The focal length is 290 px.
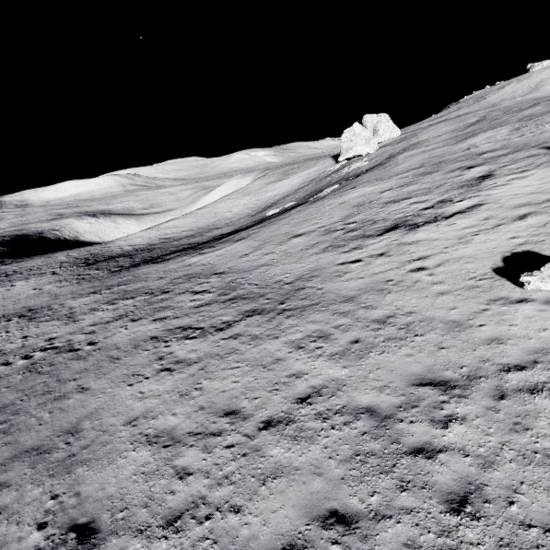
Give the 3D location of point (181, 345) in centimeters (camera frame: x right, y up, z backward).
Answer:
(-420, -320, -1332)

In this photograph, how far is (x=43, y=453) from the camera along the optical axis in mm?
9427

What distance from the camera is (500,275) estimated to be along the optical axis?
10.7 metres

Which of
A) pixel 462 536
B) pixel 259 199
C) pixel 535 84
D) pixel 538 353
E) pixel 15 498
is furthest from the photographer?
pixel 535 84

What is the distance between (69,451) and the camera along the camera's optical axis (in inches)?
364

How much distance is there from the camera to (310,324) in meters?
11.8

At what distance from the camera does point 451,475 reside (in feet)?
19.1

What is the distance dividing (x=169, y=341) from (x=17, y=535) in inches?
302

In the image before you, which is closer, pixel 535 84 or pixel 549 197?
pixel 549 197

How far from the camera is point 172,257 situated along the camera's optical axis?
33.7 m

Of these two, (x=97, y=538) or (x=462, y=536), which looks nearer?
(x=462, y=536)

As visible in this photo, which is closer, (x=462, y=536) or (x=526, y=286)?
(x=462, y=536)

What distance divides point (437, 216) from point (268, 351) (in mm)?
12576

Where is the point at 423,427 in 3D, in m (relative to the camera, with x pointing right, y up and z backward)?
(3.43, -3.54, -6.83)

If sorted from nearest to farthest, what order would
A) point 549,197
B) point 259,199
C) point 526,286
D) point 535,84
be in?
point 526,286, point 549,197, point 259,199, point 535,84

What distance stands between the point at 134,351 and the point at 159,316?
3309 millimetres

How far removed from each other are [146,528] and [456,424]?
730cm

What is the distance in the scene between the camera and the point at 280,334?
467 inches

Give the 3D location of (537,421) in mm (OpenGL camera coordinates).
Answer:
(5534, -3086, -6213)

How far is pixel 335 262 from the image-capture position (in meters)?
16.2

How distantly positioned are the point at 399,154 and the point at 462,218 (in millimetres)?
27087

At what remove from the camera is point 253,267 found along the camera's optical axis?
65.0ft

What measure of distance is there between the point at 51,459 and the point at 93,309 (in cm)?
1479
